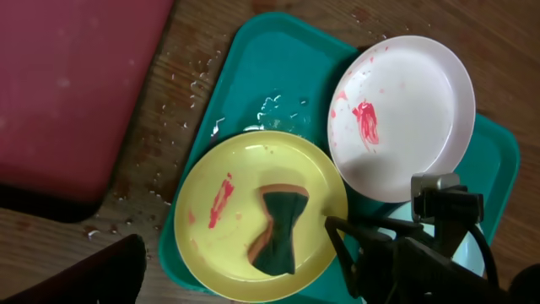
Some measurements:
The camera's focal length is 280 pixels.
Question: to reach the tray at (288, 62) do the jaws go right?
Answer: Yes.

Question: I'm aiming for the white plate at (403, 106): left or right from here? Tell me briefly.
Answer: I'd say right.

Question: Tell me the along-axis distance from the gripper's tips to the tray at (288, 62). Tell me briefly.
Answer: The tray at (288, 62) is 23.8 cm ahead.

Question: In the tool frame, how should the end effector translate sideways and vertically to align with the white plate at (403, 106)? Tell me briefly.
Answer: Move 15.9 cm to the right and 2.2 cm down.

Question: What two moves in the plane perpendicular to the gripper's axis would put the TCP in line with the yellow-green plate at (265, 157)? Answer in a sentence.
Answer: It's 0.6 cm to the left and 6.5 cm down in the gripper's frame.

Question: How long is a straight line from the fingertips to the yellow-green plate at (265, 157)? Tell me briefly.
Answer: Something like 20.7 cm.

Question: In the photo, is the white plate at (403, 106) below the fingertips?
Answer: No.

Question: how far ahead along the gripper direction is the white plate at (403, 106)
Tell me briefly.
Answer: About 24.6 cm, forward only.

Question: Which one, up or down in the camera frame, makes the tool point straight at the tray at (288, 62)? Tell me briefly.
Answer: The answer is up.

